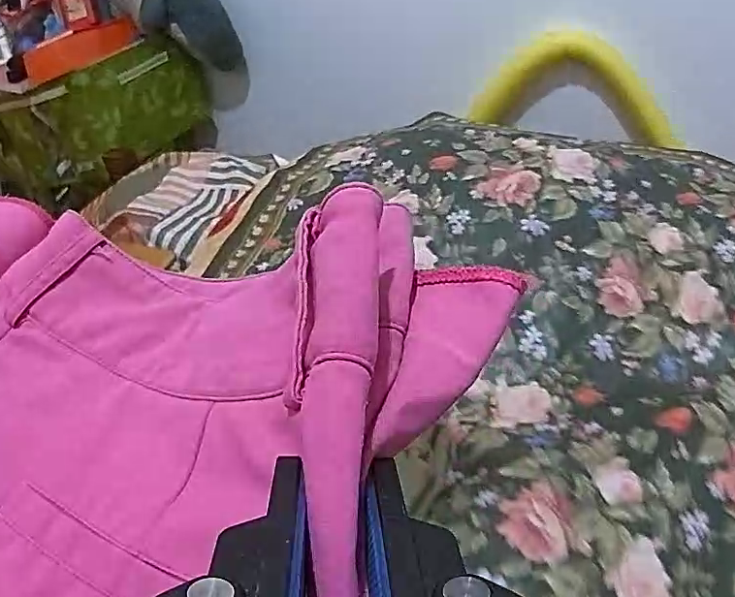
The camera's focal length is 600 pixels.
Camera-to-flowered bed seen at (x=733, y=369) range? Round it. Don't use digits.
forty-two centimetres
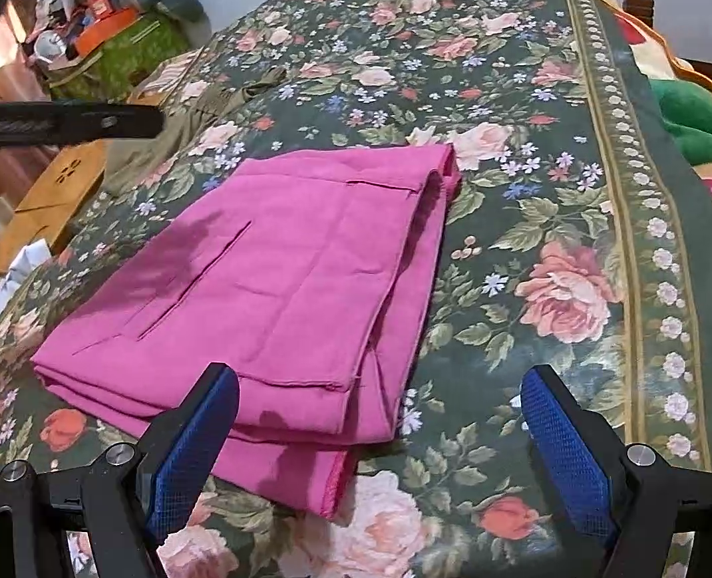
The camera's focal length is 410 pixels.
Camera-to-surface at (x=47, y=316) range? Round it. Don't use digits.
twenty-seven centimetres
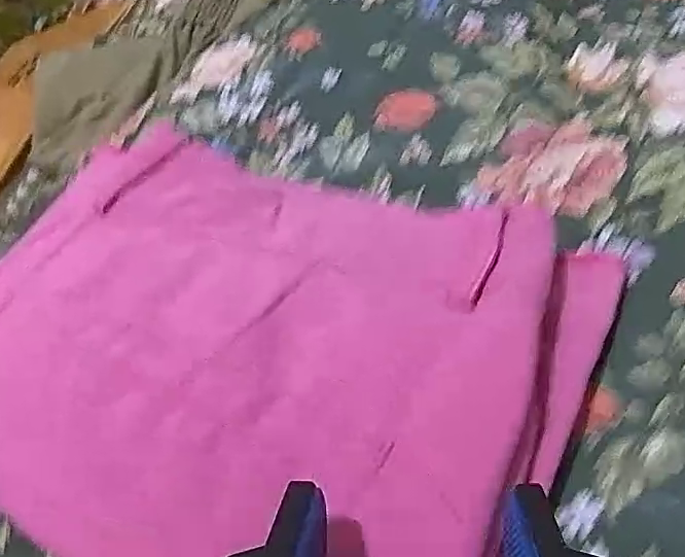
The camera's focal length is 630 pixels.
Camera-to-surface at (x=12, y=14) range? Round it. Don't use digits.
one hundred forty-nine centimetres
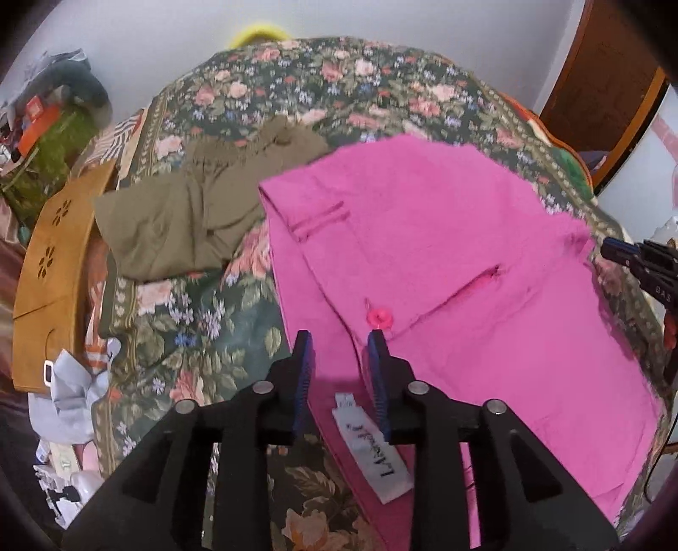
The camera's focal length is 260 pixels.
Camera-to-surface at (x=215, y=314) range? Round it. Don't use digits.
eighteen centimetres
